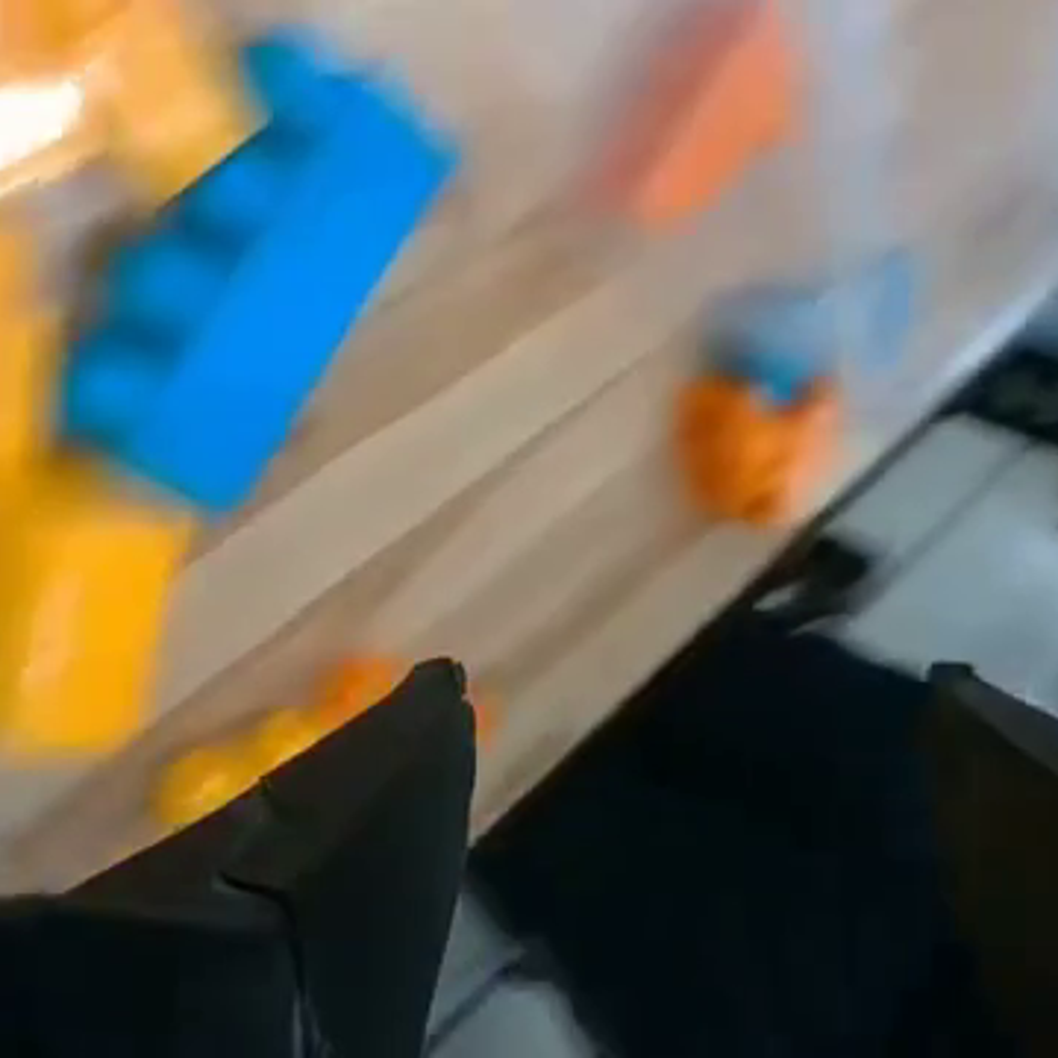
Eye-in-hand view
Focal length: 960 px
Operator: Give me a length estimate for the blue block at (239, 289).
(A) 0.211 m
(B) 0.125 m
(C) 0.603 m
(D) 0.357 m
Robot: B
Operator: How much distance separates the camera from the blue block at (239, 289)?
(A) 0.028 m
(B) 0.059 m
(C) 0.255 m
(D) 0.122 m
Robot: C
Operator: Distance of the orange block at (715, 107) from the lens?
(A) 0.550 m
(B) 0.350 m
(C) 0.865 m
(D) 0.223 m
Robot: B
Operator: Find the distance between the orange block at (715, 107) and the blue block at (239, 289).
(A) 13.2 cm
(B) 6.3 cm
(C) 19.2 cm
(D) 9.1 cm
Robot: C
